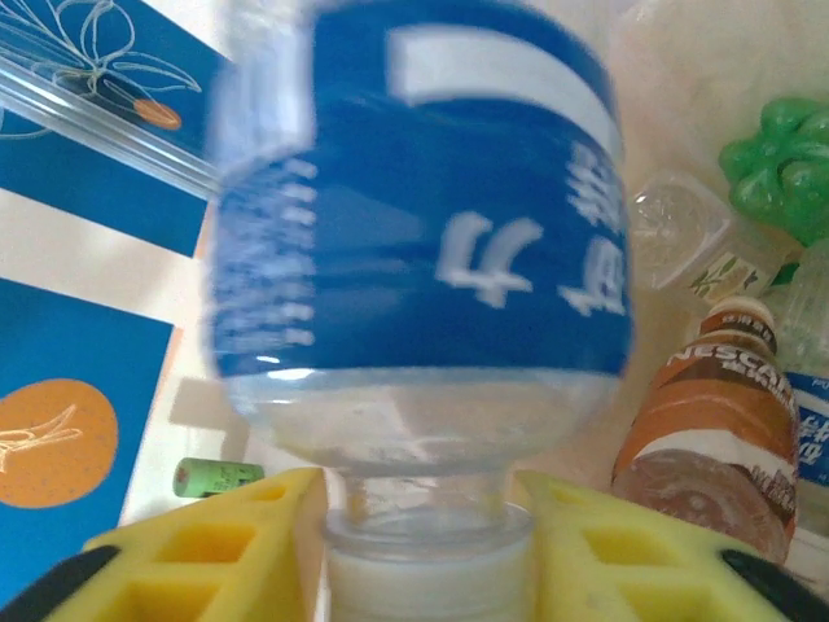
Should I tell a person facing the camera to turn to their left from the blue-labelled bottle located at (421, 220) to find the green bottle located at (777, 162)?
Yes
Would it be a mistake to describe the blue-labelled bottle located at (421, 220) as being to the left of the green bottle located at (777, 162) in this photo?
No
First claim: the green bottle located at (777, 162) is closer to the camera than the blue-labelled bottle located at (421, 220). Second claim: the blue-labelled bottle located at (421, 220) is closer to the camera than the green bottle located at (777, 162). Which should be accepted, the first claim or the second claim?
The second claim
